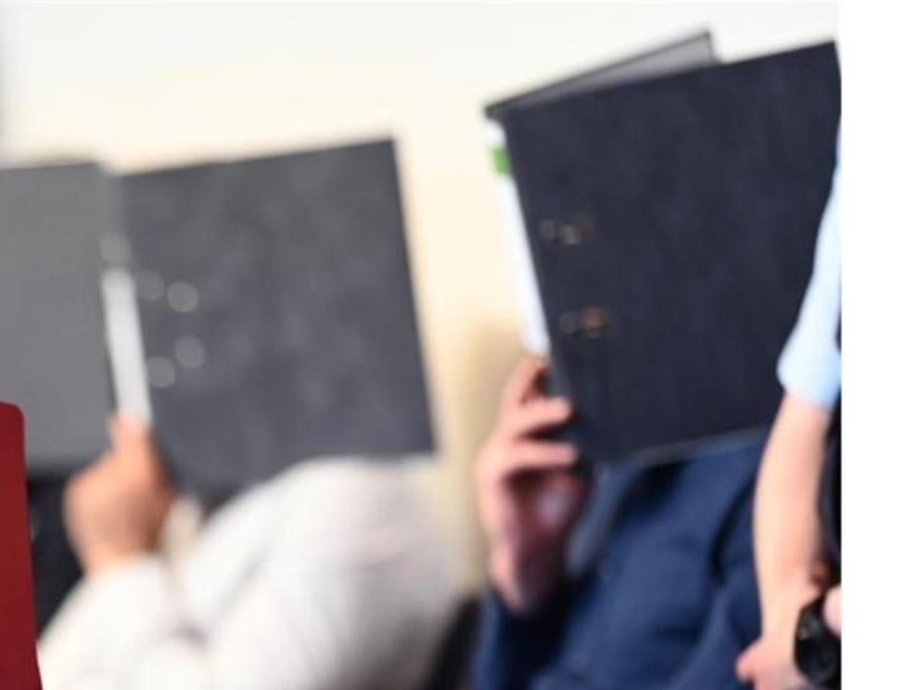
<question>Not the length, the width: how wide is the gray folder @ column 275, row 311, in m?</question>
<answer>Roughly 0.32 m</answer>
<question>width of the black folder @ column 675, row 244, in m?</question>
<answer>Roughly 0.30 m</answer>
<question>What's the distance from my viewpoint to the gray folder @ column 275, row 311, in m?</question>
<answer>Roughly 3.86 m</answer>
